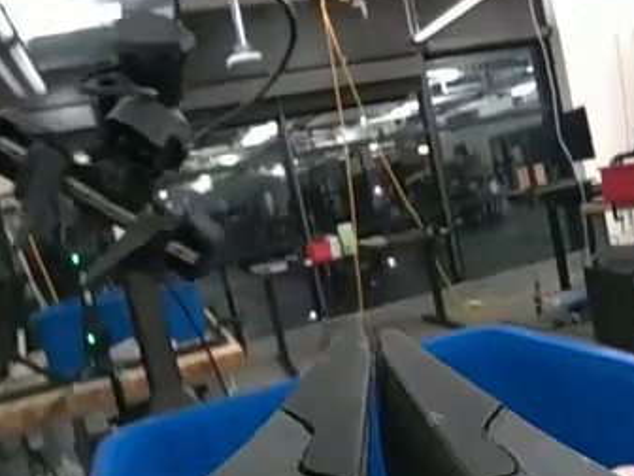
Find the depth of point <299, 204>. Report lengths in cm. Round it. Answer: 481 cm
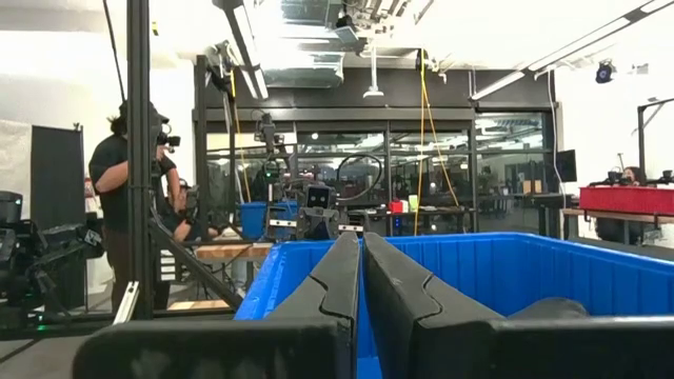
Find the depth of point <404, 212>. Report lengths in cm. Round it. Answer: 427 cm
